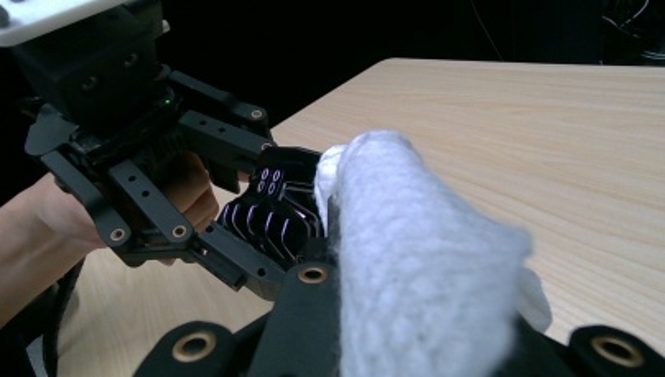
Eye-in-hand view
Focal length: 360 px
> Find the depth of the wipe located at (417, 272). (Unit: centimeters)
6.2 cm
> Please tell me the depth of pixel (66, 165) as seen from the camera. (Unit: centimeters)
14.2 cm
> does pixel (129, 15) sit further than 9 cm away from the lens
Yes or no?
yes
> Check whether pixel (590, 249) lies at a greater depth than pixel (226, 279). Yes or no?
yes
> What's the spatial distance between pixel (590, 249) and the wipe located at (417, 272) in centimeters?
22.4 cm
